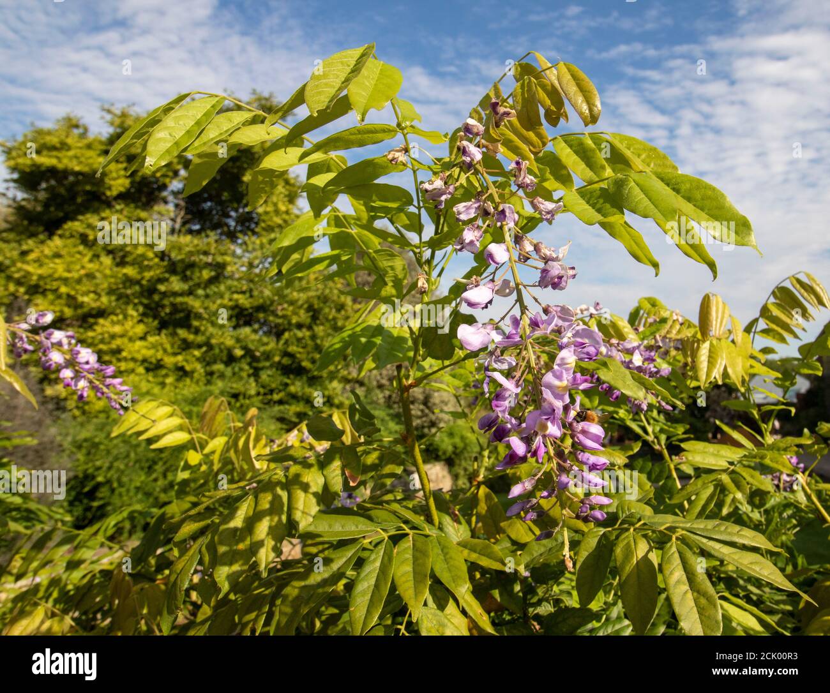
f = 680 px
Edge to edge, the purple wisteria flower cluster at pixel [533, 339] spans 91 mm.
Taking its longest dimension, the purple wisteria flower cluster at pixel [533, 339] measures about 204 mm.
Ranking the green leaflet at pixel [746, 562] and the plant stem at pixel [415, 447] by depth, the farther comes out as the plant stem.
